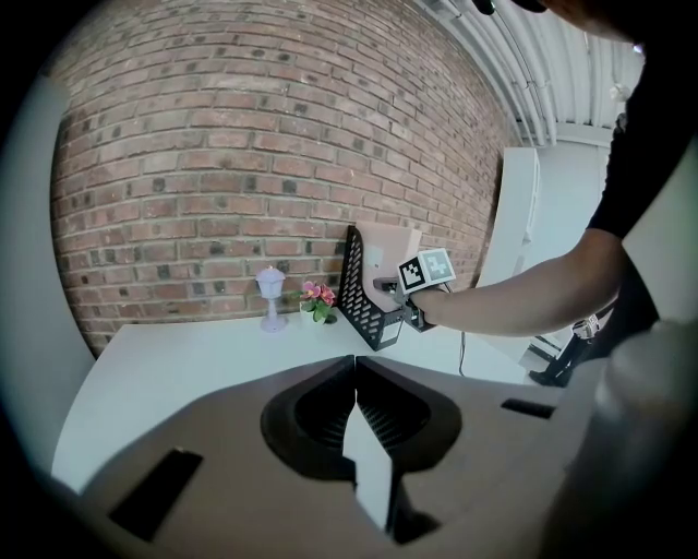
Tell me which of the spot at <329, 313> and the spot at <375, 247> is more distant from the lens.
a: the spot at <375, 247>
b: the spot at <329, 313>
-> b
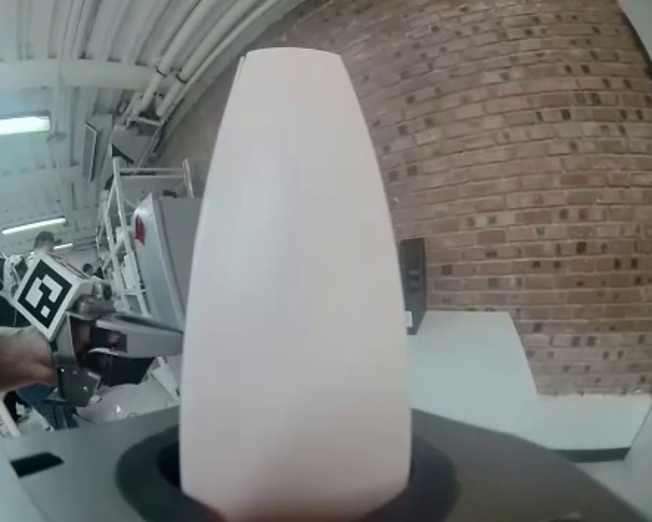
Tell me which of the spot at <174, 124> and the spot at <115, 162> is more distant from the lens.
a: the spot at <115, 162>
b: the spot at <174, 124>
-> b
